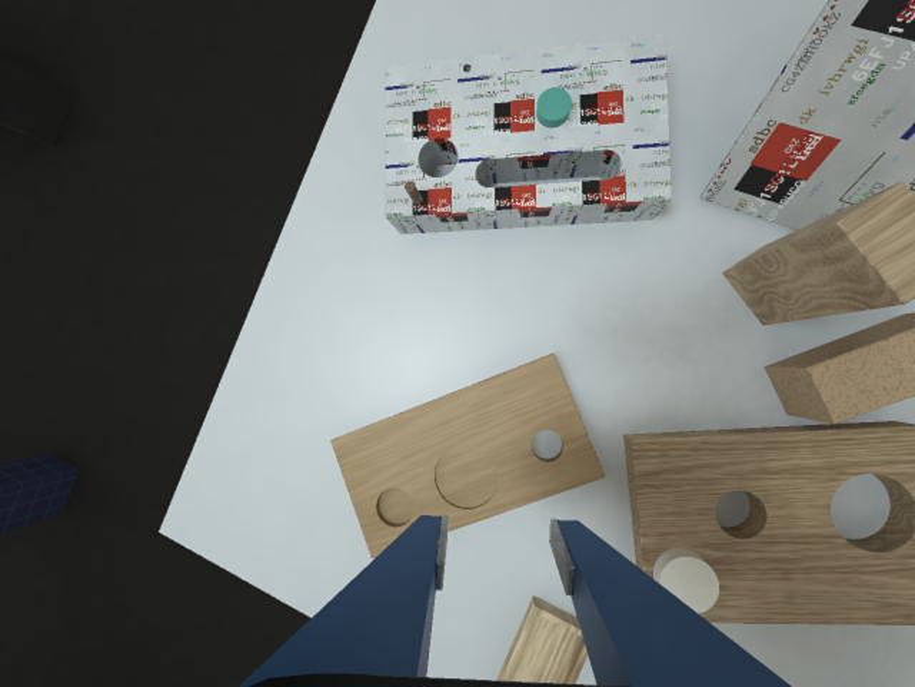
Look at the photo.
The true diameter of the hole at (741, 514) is 2.8 centimetres.
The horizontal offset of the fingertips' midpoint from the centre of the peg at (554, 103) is 20.6 centimetres.
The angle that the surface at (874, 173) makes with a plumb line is 40°.
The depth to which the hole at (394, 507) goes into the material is 0.6 centimetres.
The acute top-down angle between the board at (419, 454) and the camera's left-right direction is 22°.
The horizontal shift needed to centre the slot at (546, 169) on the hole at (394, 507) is 23.8 centimetres.
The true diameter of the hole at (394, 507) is 2.6 centimetres.
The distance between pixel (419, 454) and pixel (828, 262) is 24.1 centimetres.
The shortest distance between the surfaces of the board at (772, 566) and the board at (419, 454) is 1.5 centimetres.
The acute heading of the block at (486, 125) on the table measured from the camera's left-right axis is 1°.
